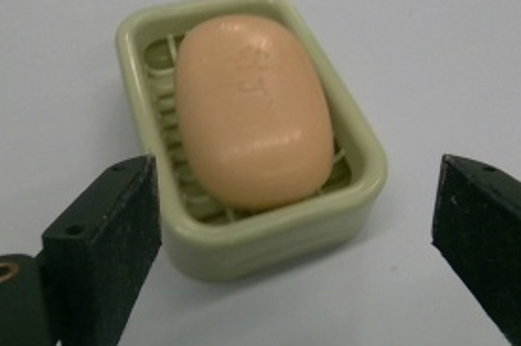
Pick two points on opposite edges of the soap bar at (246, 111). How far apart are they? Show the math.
Actual span: about 5.5 cm
Edges: (179, 125), (324, 96)
Apparent span = sqrt((324 - 179)^2 + (125 - 96)^2) = 148 px
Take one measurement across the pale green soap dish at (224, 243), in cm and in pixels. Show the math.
Actual span: about 8.0 cm
Edges: (151, 153), (353, 103)
Apparent span = sqrt((353 - 151)^2 + (153 - 103)^2) = 208 px
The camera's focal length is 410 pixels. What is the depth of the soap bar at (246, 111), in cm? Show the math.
Depth = focal length * actual span / apparent span = 410 * 5.5 / 148 = 15.2 cm
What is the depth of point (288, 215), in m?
0.133
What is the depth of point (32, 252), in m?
0.154
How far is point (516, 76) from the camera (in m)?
0.220
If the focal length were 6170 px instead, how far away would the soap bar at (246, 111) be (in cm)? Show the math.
Depth = focal length * actual span / apparent span = 6170 * 5.5 / 148 = 229.3 cm
